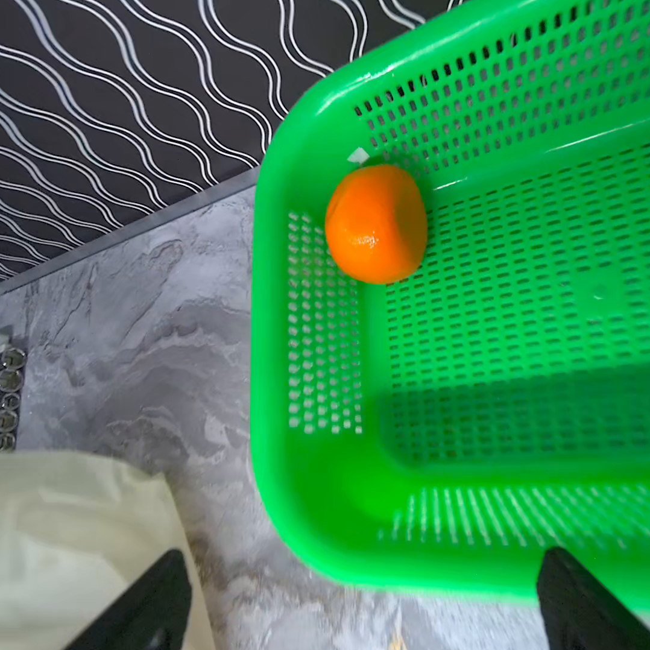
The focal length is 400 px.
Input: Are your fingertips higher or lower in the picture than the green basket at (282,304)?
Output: lower
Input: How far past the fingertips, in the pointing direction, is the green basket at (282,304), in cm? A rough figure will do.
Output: 17
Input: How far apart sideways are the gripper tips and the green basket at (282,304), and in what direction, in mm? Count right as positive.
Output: -53
